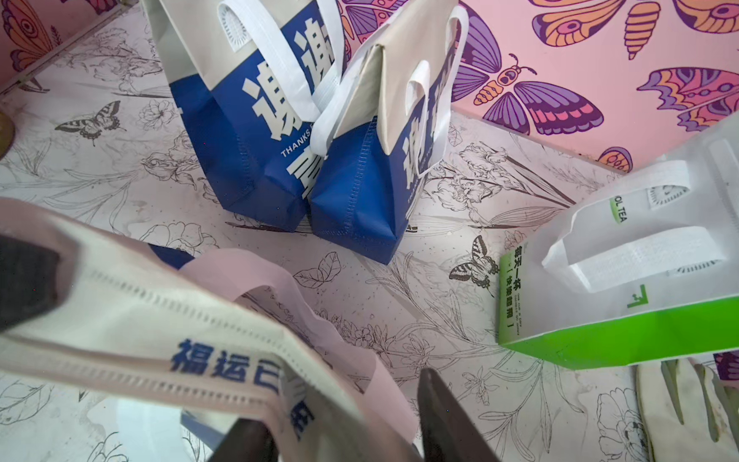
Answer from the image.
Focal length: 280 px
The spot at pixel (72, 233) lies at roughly 0.07 meters from the camera.
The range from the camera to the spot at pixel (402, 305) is 0.38 meters.
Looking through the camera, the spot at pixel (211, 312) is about 0.08 meters away.
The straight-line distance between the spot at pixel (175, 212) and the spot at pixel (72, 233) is 0.35 meters.
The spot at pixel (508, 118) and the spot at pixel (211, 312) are 0.66 meters apart.
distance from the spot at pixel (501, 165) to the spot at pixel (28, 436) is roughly 0.69 meters
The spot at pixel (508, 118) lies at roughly 0.60 meters from the camera.
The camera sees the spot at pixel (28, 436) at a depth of 0.25 meters.
